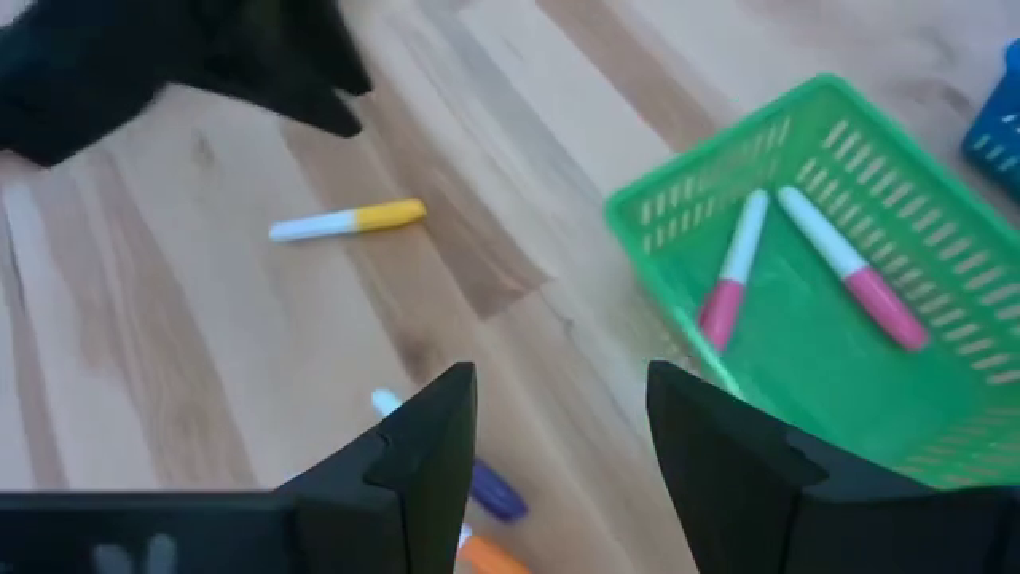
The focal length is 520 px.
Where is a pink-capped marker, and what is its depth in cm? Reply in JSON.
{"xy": [877, 297], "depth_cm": 21.7}
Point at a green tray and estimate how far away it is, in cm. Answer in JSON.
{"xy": [918, 408], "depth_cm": 21.1}
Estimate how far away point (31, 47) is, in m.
0.118
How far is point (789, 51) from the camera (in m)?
0.280
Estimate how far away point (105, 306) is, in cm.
29.2
